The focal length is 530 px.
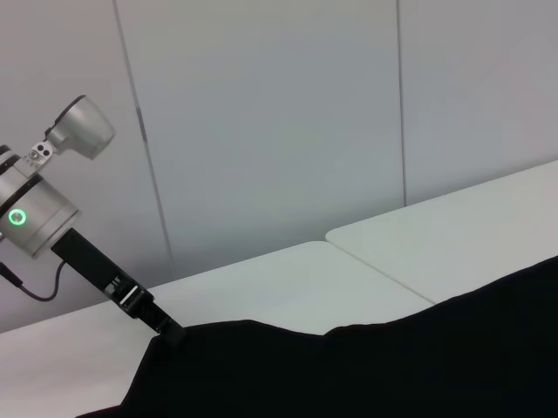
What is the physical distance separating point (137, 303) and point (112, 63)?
34.0 centimetres

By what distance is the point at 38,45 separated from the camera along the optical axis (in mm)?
639

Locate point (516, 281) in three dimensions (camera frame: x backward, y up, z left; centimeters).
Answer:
(-59.0, -7.9, -25.7)

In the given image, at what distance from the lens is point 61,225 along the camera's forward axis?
0.443 metres

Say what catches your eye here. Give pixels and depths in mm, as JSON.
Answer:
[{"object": "pale panelled wall", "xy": [262, 114], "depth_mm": 759}, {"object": "tabletop", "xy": [392, 252], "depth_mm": 705}, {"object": "shirt", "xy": [366, 367], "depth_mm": 475}]

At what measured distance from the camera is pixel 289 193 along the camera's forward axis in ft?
2.654

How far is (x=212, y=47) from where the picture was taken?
27.88 inches

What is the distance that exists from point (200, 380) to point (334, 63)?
1.609ft

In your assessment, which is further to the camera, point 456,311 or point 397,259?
point 397,259

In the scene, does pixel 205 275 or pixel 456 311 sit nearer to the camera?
pixel 456 311

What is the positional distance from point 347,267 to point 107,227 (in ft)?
1.086

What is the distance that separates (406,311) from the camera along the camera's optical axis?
0.566 m

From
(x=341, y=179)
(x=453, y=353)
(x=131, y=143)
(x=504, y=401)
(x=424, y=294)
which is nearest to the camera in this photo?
(x=504, y=401)

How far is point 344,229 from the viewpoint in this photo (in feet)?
2.637

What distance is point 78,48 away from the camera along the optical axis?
0.655m

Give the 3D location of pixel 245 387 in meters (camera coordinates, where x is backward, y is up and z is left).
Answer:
(-0.470, -0.157, 0.034)

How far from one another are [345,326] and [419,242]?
0.227 metres

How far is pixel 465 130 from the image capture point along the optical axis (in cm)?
89.3
